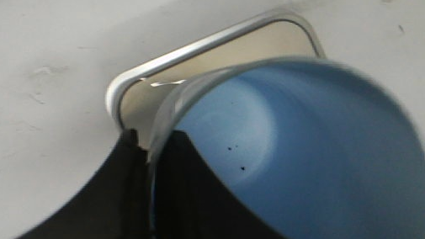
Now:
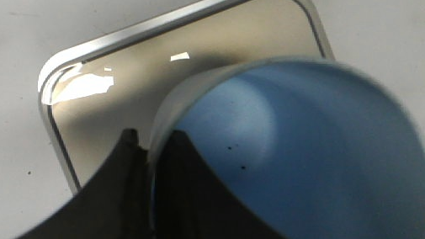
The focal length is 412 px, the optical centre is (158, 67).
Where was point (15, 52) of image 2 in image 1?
[83, 77]
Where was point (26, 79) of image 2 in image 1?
[92, 97]
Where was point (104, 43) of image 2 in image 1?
[158, 63]
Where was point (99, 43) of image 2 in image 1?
[154, 64]
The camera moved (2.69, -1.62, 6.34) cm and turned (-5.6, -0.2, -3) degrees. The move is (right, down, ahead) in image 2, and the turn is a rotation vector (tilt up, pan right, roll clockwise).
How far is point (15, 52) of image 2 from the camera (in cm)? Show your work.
Match in image 1: (83, 77)
Lens distortion: small
Corrected for the turn = (83, 77) rotated by (5.6, 0.2, 3) degrees = (85, 33)
Parallax in x = 85 - 15 = 70 px
Pixels from centre = 85 - 158 = -73 px
Depth = (focal length × move right - pixels from centre × move ahead) / parallax = (412 × 2.69 - (-73) × 6.34) / 70 = (1108.28 - (-462.82)) / 70 = 1571.1 / 70 = 22.4 cm
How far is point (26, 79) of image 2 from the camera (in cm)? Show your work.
Match in image 1: (92, 97)
Lens distortion: small
Corrected for the turn = (92, 97) rotated by (5.6, 0.2, 3) degrees = (93, 53)
Parallax in x = 93 - 26 = 67 px
Pixels from centre = 93 - 158 = -65 px
Depth = (focal length × move right - pixels from centre × move ahead) / parallax = (412 × 2.69 - (-65) × 6.34) / 67 = (1108.28 - (-412.1)) / 67 = 1520.38 / 67 = 22.7 cm
